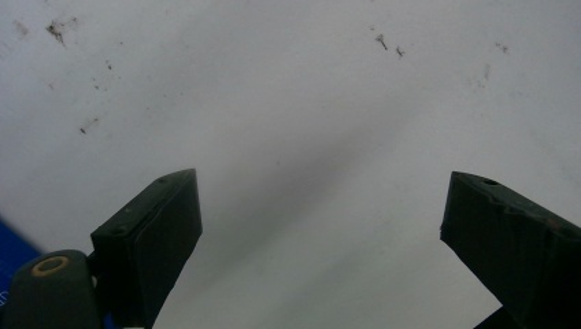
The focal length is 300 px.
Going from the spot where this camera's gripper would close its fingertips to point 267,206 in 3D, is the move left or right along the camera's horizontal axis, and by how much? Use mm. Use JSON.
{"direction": "left", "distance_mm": 21}

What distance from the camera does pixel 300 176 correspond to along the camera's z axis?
0.486 feet

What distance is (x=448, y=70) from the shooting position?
0.144m

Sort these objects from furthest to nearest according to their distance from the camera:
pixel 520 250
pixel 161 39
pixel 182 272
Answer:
1. pixel 182 272
2. pixel 161 39
3. pixel 520 250

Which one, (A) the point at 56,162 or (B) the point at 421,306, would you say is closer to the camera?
(A) the point at 56,162

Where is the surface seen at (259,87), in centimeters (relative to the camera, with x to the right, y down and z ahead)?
(-1.4, -3.6, 13.8)

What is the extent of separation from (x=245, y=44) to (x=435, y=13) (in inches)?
3.52

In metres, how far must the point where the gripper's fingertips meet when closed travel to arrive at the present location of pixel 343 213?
0.047

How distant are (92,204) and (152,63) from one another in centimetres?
7.4

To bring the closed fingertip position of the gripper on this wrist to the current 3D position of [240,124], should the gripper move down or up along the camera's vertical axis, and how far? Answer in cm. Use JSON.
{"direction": "up", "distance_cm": 2.7}

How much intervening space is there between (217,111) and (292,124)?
0.036m

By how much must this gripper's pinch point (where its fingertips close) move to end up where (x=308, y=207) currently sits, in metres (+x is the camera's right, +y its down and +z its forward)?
(0.000, 0.014, 0.038)

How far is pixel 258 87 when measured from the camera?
13.8 centimetres

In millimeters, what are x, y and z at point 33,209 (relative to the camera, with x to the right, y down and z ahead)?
(-123, 21, 141)

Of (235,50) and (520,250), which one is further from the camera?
(235,50)

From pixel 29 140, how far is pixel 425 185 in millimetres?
192

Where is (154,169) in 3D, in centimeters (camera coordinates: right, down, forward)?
(-6.5, 0.2, 14.2)

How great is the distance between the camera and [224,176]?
145 millimetres

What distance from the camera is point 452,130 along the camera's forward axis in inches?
5.90

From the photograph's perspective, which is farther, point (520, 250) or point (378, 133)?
point (378, 133)

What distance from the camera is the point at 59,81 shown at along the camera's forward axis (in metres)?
0.131

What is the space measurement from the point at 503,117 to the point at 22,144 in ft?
0.763

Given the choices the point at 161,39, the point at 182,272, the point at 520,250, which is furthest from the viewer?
the point at 182,272

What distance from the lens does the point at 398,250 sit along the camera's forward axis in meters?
0.160

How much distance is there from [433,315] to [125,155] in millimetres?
187

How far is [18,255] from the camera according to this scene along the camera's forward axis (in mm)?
139

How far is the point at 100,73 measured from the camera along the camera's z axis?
132mm
